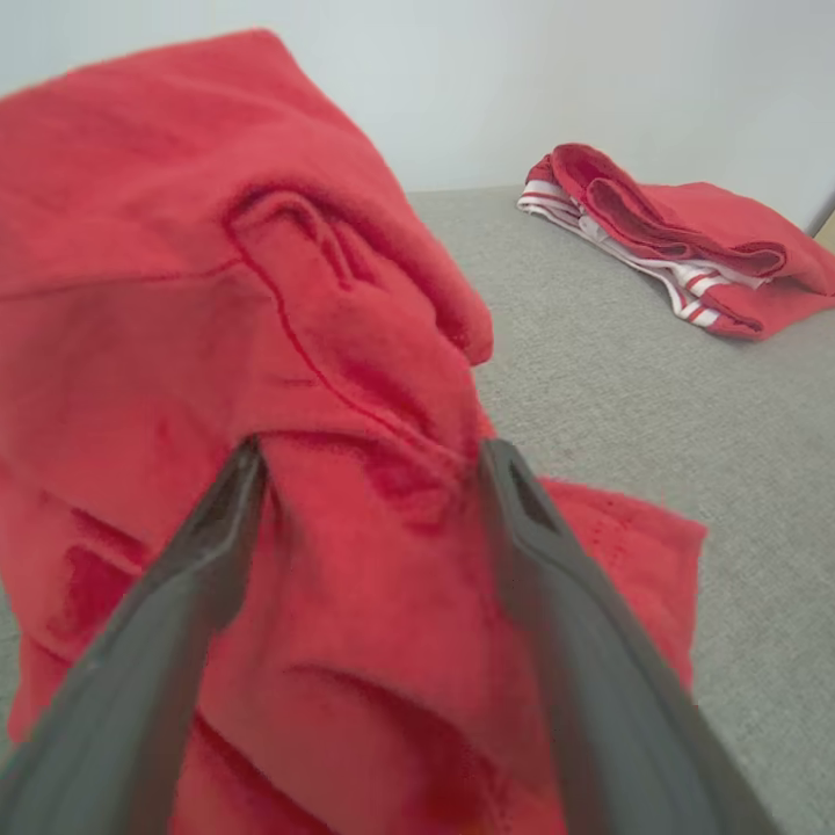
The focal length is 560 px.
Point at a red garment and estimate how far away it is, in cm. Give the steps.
Pixel: (675, 222)
Endpoints: (566, 144), (806, 316)
Size in the image = sqrt((806 - 566)^2 + (316 - 144)^2) = 295 px
Actual size ≈ 18.2 cm
Distance = focal length * actual size / size in the image = 560 * 18.2 / 295 = 34.5 cm
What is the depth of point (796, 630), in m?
0.177
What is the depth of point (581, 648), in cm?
7.2
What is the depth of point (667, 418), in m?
0.235
